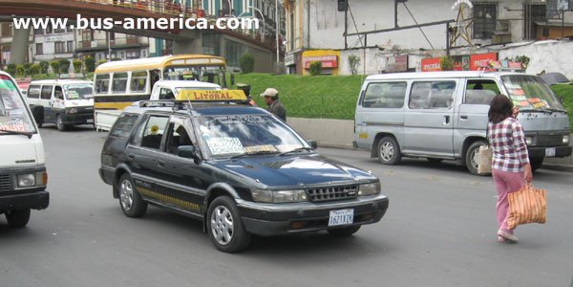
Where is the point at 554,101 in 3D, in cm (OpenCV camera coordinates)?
(532, -83, 1349)

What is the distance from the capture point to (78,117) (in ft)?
92.4

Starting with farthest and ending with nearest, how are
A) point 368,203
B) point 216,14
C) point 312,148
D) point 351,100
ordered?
point 216,14 > point 351,100 > point 312,148 > point 368,203

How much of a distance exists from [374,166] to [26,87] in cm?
2724

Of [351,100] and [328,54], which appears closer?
[351,100]

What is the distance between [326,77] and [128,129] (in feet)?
71.2

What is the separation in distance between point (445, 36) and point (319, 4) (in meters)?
8.41

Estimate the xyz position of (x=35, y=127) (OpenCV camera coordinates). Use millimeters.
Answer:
(-2968, -187, 8039)

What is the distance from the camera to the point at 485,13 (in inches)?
1414

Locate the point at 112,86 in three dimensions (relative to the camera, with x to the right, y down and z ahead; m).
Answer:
(-6.36, -2.07, 24.77)

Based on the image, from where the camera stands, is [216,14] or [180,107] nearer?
[180,107]

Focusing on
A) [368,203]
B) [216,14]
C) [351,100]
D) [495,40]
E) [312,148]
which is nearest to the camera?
[368,203]

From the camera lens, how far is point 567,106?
682 inches

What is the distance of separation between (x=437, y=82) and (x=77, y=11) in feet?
127

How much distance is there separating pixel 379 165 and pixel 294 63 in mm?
30075

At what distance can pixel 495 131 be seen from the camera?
7633 millimetres

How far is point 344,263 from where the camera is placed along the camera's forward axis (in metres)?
6.67

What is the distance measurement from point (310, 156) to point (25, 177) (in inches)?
126

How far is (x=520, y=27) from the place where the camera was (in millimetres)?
35906

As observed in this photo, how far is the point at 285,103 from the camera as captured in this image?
80.6 ft

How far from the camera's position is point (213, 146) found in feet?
24.9

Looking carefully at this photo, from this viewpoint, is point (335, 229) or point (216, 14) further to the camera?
point (216, 14)

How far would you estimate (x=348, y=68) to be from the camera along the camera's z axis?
3753cm
